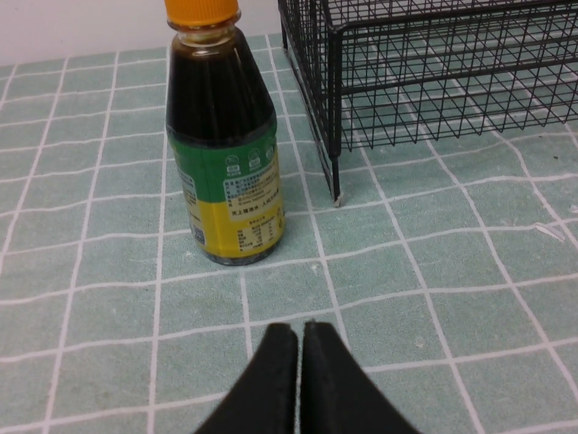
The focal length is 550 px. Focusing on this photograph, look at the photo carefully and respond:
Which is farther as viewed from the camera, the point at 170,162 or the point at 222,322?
the point at 170,162

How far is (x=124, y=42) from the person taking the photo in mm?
547

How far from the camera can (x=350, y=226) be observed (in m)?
0.344

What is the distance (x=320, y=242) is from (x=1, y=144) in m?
0.276

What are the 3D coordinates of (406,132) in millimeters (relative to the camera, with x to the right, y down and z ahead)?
(88, -64, 419)

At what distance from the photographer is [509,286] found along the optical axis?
30.1cm

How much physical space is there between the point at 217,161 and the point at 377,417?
20.9 centimetres

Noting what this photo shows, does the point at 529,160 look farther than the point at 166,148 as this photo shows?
No

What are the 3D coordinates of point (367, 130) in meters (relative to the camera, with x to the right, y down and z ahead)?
(0.059, -0.065, 0.423)

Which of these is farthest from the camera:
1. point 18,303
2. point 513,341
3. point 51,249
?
point 51,249

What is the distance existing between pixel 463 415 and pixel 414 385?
24mm

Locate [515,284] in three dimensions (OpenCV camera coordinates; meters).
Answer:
(0.123, 0.036, 0.302)

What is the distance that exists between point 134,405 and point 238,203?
111 mm

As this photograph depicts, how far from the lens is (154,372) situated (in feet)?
0.897

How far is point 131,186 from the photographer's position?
0.389 meters

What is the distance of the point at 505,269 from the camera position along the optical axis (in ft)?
1.016

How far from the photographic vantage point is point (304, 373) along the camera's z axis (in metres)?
0.101

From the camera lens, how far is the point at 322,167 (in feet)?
1.283

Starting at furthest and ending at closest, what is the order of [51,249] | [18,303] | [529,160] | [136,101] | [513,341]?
[136,101]
[529,160]
[51,249]
[18,303]
[513,341]

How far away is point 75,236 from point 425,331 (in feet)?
0.728

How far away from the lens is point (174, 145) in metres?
0.281

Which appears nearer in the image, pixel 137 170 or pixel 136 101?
pixel 137 170

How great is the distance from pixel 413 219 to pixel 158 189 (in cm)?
17.4
